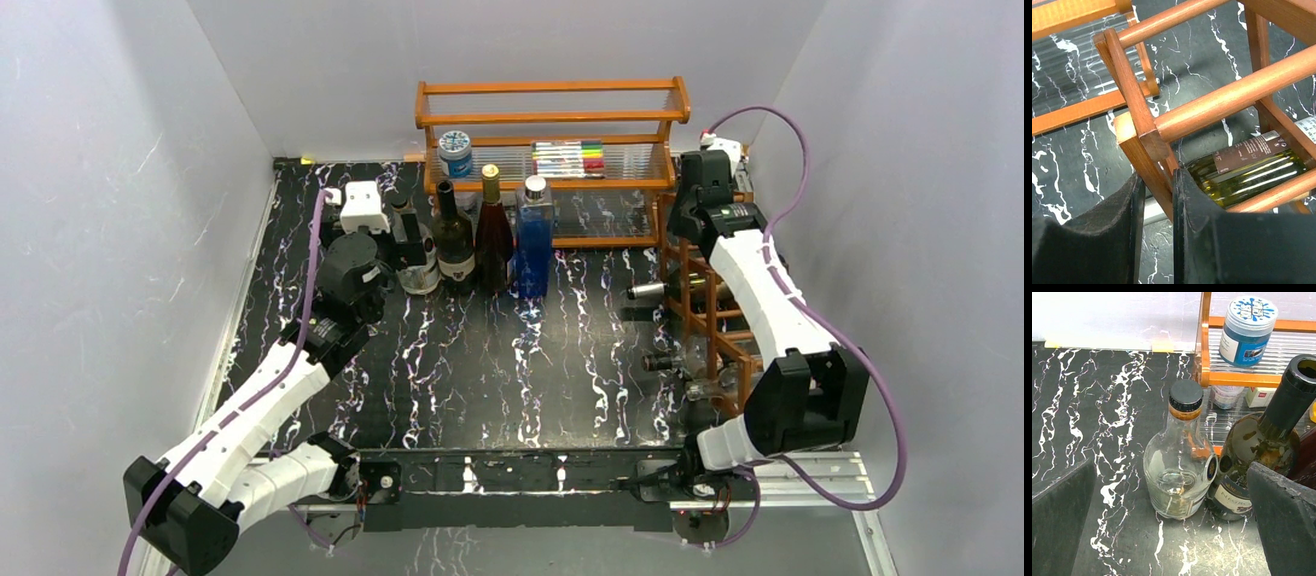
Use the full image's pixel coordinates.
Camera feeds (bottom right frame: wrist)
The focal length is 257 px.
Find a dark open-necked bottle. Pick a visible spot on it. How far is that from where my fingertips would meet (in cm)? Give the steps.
Where the fingertips would meet: at (1169, 467), depth ≈ 14.9 cm
Dark open-necked bottle: at (1273, 449), depth ≈ 23.7 cm
Ahead = object depth - fingertip depth = 23.7 - 14.9 = 8.8 cm
Right of the fingertips ≈ 9.5 cm
Down from the fingertips ≈ -0.6 cm
Total distance = sqrt(ahead^2 + right^2 + down^2) = sqrt(8.8^2 + 9.5^2 + (-0.6)^2) = 13.0 cm
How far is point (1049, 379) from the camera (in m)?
0.547
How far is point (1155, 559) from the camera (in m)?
0.371
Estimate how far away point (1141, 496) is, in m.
0.419
